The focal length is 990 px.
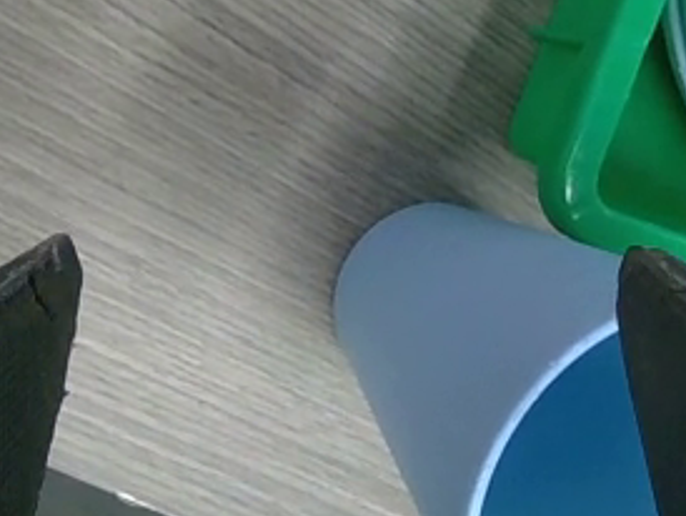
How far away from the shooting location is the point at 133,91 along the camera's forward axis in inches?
10.42

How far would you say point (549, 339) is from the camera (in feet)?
0.60

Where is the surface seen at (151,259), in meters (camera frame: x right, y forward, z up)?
(-0.054, 0.280, 0.000)

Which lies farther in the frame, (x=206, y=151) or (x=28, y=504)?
(x=206, y=151)

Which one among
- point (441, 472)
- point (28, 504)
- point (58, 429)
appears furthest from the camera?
point (58, 429)

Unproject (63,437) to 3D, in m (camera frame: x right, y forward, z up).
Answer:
(-0.079, 0.287, -0.050)

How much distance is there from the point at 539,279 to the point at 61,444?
153mm

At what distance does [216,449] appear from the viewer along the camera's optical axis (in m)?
0.30

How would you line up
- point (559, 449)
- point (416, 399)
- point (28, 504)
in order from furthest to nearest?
point (559, 449) → point (416, 399) → point (28, 504)

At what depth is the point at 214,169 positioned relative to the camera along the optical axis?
27.7 cm

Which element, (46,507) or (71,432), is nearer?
(71,432)

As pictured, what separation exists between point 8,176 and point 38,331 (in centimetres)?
14.0

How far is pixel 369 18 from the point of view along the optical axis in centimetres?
27.7

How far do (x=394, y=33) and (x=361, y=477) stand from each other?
140 millimetres

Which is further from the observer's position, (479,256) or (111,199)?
(111,199)

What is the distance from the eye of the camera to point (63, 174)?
0.27m

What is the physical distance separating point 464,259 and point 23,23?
0.13 m

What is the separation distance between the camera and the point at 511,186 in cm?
30.6

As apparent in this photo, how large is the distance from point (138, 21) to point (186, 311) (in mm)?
84

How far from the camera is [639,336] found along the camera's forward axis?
0.456ft

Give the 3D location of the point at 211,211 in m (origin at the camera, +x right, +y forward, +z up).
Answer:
(-0.037, 0.281, 0.013)

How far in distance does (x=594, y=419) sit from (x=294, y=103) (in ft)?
0.39

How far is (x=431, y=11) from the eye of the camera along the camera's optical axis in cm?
28.2
